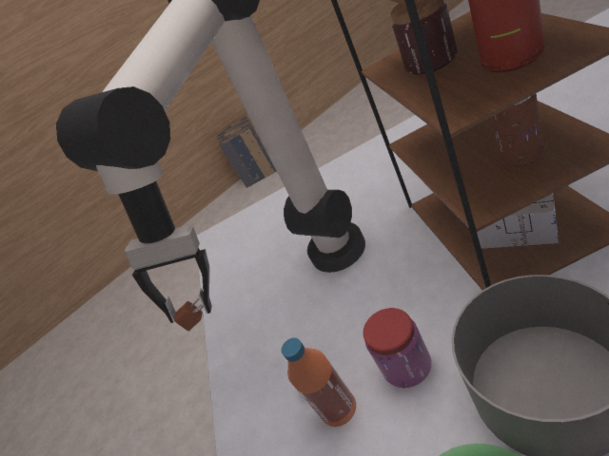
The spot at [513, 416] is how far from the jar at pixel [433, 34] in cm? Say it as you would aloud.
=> fifty centimetres
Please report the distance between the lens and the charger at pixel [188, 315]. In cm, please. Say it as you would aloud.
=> sixty-six centimetres
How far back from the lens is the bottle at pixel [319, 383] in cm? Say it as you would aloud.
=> sixty-two centimetres
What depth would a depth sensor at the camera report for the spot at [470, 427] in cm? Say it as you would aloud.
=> sixty centimetres
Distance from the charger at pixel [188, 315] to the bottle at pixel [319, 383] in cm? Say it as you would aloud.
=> twenty-one centimetres
